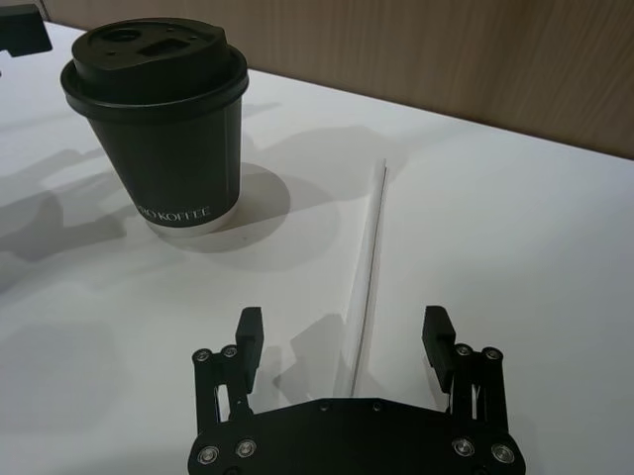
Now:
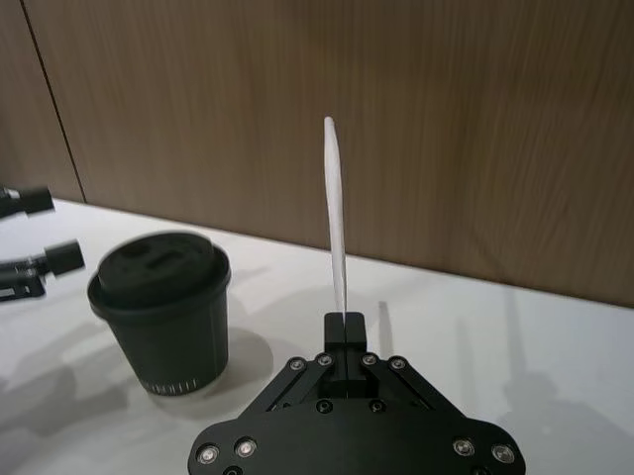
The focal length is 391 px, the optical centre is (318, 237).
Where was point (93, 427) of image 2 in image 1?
[88, 255]
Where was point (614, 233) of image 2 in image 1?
out of view
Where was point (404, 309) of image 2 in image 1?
[435, 156]
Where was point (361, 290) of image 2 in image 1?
[385, 133]
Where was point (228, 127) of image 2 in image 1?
out of view
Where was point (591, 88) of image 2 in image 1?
out of view
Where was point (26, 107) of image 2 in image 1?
out of view
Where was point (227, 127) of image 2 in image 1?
out of view
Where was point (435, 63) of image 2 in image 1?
out of view
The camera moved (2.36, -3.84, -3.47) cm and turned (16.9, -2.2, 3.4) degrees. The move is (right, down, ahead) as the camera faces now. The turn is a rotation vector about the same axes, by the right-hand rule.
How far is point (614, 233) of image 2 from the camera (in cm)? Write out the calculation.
Match in image 1: out of view, so can't triangulate
Estimated depth ≈ 34.4 cm
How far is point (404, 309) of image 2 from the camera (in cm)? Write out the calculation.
Match in image 1: (435, 156)
Lens distortion: small
With the camera's turn undone = (435, 156) rotated by (-16.9, 2.2, -3.4) degrees = (448, 265)
Parallax in x = 448 − 404 = 44 px
Pixels from centre = 448 − 318 = 130 px
Depth = (focal length × move right − pixels from centre × move ahead) / parallax = (391 × 2.36 − 130 × (-3.47)) / 44 = (922.76 − (-451.1)) / 44 = 1373.86 / 44 = 31.2 cm
